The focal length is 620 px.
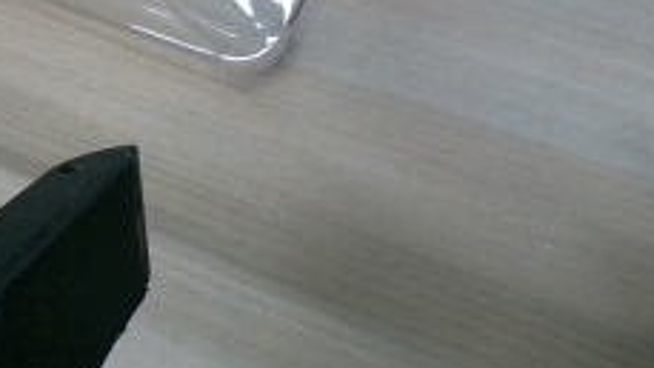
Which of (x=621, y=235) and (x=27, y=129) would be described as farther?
(x=27, y=129)

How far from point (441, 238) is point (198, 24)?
0.075m

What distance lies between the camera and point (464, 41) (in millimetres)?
131

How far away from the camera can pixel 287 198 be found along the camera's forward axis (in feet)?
0.435

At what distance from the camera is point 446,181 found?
0.126 meters

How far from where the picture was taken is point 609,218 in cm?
11.7

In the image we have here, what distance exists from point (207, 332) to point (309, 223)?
3.0 centimetres

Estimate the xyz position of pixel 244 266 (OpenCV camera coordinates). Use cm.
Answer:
(-1.7, 1.7, 13.2)

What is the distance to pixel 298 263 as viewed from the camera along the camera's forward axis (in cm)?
12.9

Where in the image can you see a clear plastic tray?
(241, 7)

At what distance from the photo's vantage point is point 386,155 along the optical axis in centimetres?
12.9

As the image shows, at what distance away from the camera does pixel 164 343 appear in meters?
0.132

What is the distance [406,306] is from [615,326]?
0.126 feet

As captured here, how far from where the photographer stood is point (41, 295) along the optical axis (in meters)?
0.067

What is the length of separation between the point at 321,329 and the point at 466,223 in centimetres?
3.6

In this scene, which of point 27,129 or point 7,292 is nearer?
point 7,292

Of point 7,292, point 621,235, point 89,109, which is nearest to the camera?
point 7,292

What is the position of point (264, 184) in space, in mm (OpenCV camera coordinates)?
(-13, 0, 134)
